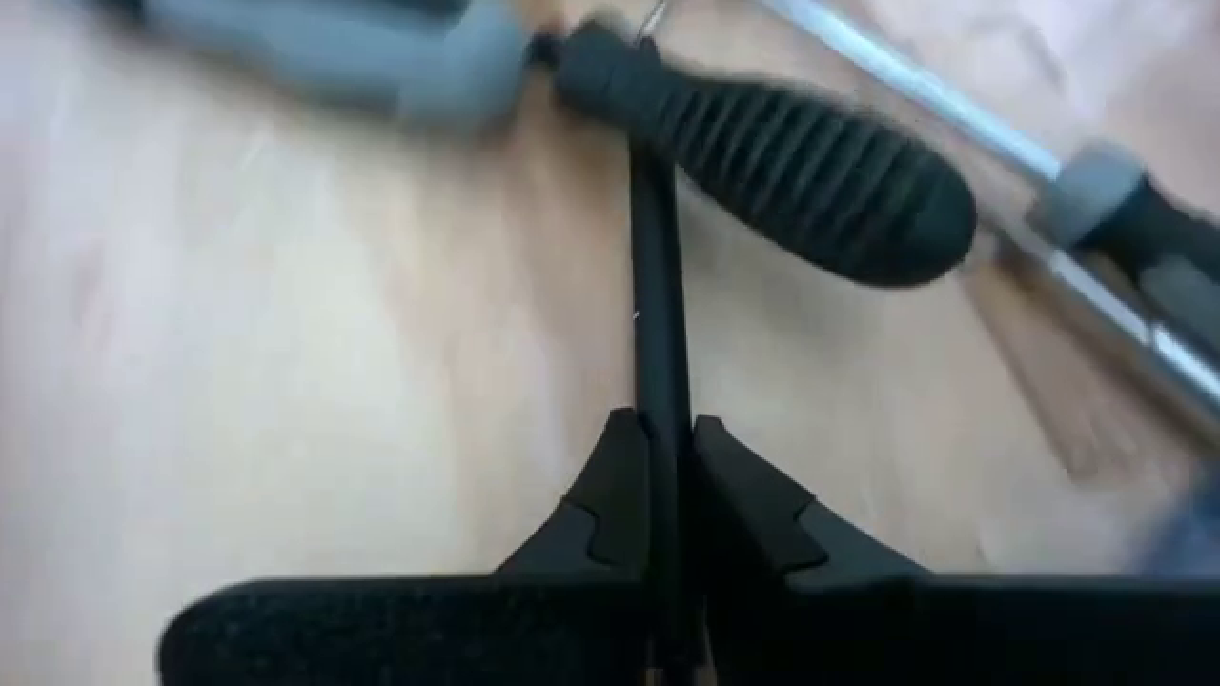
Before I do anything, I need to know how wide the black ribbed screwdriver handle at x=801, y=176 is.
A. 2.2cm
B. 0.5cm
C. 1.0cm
A

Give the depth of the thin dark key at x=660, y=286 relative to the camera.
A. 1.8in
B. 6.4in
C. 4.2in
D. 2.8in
C

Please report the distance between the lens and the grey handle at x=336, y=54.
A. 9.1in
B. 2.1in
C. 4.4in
C

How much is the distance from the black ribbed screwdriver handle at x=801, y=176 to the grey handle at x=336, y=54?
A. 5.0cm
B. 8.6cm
B

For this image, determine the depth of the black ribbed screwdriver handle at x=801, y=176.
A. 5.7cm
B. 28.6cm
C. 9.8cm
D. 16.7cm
C

